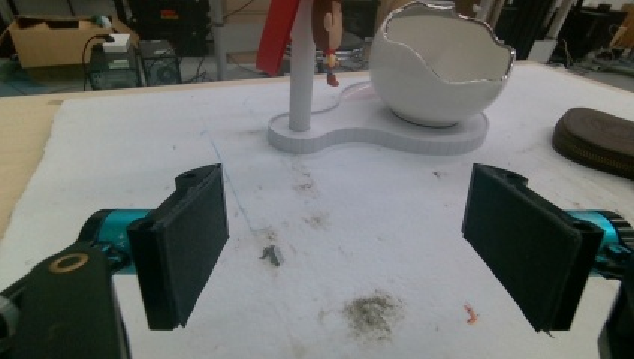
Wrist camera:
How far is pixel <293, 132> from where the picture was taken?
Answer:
Its depth is about 11.8 inches.
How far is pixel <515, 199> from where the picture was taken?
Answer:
Its depth is about 3.2 inches.
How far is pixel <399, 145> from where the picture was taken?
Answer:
Its depth is about 12.3 inches.
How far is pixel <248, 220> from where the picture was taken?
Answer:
Its depth is about 8.6 inches.
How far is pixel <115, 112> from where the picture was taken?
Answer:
Its depth is about 13.0 inches.
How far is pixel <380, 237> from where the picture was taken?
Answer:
Its depth is about 8.5 inches.
